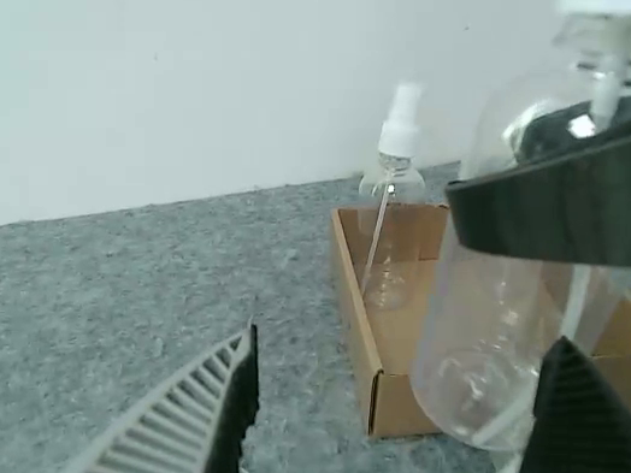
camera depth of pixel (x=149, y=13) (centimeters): 51
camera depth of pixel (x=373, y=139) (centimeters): 64
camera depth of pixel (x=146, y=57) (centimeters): 53
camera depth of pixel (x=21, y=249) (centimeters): 52
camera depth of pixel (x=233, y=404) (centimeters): 10
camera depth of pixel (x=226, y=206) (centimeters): 57
